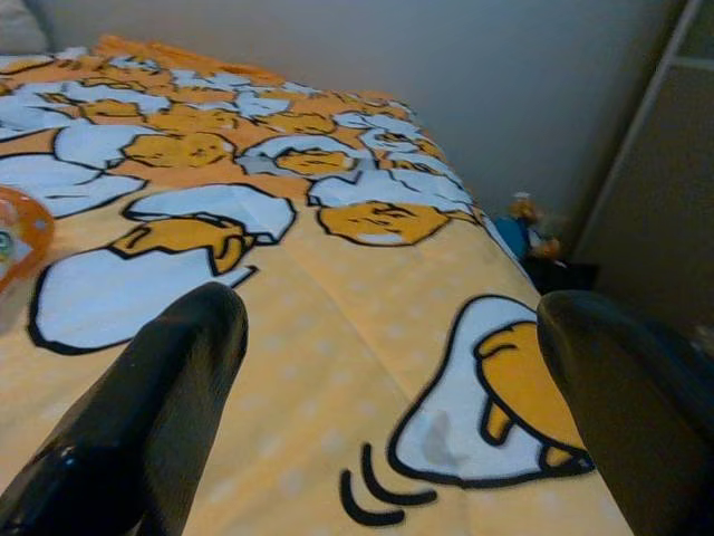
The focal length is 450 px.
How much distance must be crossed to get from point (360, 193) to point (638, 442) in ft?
1.39

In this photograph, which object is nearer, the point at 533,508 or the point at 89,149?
the point at 533,508

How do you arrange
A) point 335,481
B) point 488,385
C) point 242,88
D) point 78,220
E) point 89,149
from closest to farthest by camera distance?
point 335,481 → point 488,385 → point 78,220 → point 89,149 → point 242,88

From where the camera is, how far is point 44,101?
71.4cm

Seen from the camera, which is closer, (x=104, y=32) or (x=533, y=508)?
(x=533, y=508)

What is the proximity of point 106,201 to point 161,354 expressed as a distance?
0.38m

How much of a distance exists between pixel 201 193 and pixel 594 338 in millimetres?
397

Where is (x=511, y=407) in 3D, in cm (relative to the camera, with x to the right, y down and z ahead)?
(8.5, 7.7, 24.5)

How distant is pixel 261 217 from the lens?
1.298 ft

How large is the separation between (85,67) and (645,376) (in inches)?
44.23

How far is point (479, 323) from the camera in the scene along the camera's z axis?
0.30 meters

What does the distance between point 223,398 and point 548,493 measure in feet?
0.60

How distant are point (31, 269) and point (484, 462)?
0.29m

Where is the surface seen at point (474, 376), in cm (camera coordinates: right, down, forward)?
(6.9, 6.5, 26.2)

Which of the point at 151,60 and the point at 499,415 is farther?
the point at 151,60

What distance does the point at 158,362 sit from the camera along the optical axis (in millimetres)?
66

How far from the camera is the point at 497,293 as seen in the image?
341 millimetres

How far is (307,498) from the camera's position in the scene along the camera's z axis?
7.65 inches

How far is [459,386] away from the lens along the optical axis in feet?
0.83

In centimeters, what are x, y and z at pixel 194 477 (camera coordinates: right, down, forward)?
(-2.6, 3.5, 7.4)

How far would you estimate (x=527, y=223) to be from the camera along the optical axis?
3.898 ft

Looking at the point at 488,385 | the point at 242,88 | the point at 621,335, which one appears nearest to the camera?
the point at 621,335

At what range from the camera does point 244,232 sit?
1.202ft
